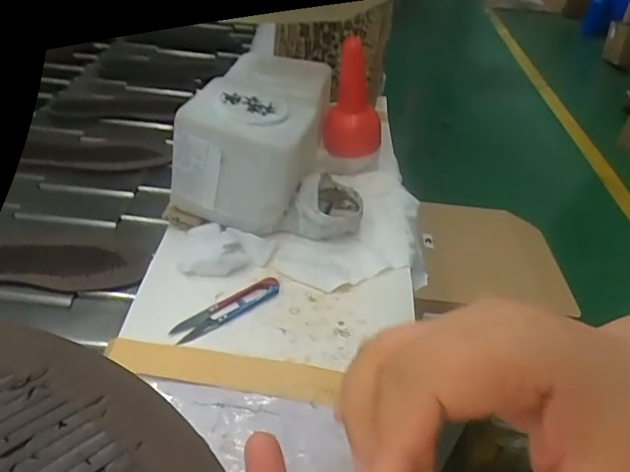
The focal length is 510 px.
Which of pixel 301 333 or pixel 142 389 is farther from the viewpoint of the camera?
pixel 301 333

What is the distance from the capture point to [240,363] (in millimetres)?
403

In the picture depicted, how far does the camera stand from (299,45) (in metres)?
0.69

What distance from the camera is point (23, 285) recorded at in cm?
50.9

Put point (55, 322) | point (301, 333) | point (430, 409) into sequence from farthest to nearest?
point (55, 322), point (301, 333), point (430, 409)

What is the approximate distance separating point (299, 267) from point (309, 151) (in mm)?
138

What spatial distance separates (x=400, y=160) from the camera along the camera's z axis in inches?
85.98

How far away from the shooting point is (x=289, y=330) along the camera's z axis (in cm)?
43.4

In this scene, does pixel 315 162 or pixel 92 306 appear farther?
pixel 315 162

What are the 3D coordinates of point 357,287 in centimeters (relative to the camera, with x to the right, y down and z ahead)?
(4.1, 4.9, 48.5)

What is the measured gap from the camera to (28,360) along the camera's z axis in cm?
20.5

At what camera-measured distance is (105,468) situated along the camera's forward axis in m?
0.18

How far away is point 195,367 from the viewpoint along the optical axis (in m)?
0.40

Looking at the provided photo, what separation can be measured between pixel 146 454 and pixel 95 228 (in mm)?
460

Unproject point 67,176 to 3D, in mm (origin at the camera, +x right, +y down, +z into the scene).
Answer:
(-323, -78, 658)

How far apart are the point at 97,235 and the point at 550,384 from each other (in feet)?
1.78

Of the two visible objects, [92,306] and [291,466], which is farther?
[92,306]

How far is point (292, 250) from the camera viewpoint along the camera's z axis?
511mm

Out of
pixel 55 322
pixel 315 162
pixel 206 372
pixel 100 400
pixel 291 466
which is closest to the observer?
pixel 100 400

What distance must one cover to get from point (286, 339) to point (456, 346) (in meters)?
0.27

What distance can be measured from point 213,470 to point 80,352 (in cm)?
7.5

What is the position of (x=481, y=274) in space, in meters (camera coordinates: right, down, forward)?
(0.281, 0.065, 0.852)

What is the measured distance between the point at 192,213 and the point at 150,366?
17.3cm
